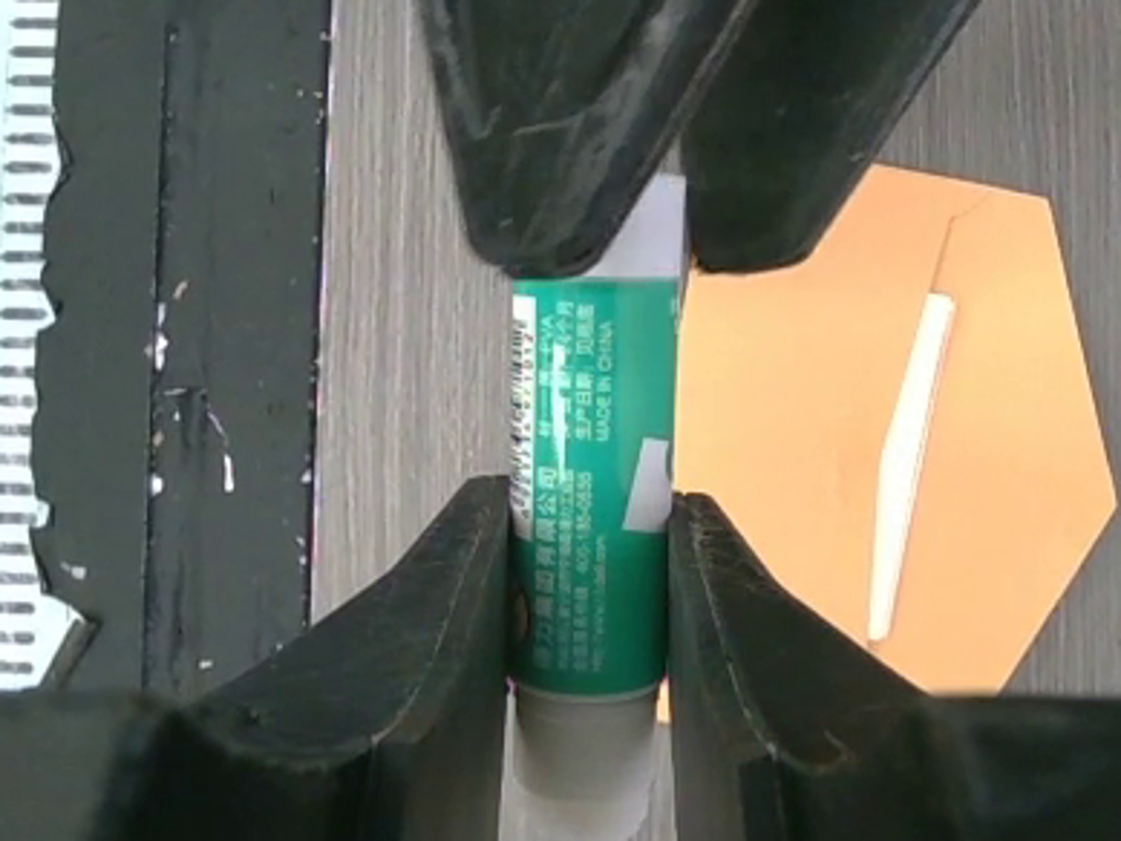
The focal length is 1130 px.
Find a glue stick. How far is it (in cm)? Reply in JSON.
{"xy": [595, 335], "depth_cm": 12.2}
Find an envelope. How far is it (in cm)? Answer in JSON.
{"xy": [966, 531], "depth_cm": 41.9}
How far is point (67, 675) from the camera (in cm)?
41.3
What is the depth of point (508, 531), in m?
0.129
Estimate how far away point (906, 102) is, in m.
0.132
